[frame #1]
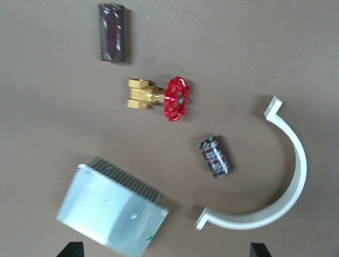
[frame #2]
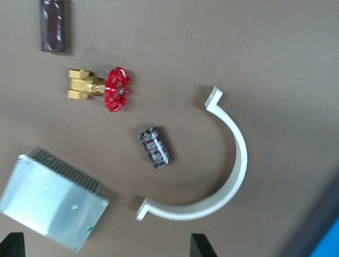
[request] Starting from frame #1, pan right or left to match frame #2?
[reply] right
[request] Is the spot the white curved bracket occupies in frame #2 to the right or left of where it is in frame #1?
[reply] left
